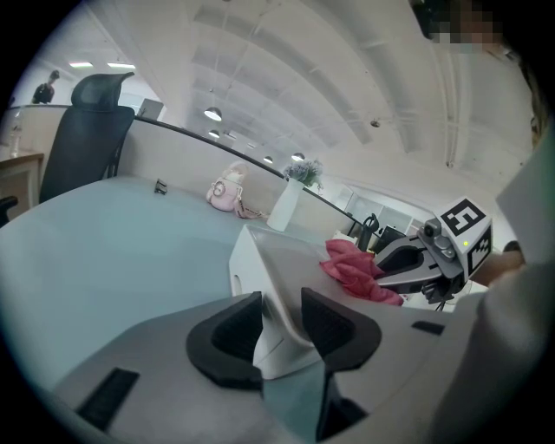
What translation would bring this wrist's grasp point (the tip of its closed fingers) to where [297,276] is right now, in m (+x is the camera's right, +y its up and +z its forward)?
(0.012, -0.004, 0.027)

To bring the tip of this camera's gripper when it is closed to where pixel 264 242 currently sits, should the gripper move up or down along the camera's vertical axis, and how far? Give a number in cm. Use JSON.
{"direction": "up", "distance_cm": 2.8}

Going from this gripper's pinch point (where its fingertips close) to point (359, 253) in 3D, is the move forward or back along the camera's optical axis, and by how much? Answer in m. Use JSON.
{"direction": "forward", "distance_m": 0.054}

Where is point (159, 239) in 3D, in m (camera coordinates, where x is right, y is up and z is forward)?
(-0.223, -0.030, 0.192)

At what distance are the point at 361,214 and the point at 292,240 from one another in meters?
5.169

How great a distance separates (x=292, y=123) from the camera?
12.201 ft

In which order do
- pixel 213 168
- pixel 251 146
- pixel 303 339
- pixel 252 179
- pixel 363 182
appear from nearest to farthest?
pixel 303 339 < pixel 213 168 < pixel 252 179 < pixel 363 182 < pixel 251 146

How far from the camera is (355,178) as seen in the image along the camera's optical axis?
3456 mm

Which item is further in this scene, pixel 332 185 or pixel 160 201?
pixel 332 185

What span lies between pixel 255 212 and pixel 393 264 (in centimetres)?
63.1

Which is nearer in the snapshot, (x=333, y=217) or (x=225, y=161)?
(x=225, y=161)

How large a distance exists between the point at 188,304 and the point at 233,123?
619.8 cm

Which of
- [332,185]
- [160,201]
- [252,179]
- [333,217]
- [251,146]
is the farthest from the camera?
[251,146]

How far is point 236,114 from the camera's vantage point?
3.894 metres

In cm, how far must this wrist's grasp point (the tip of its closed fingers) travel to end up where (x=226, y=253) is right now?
19.9

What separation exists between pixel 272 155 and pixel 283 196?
5785 mm

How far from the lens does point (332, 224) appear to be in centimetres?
107.7

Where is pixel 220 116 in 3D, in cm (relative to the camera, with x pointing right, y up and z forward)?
(-159.9, 293.3, 280.4)

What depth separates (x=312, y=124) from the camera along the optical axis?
347.7 cm

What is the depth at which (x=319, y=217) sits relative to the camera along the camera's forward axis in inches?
38.10

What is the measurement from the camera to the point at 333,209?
1008mm

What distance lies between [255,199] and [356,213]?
491.3 centimetres

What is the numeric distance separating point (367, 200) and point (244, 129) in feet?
18.388

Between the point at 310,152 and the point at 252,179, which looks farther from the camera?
the point at 310,152

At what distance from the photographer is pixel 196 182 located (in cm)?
51.8

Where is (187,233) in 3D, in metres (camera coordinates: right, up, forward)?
(-0.204, -0.022, 0.257)

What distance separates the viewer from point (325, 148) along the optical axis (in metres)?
4.431
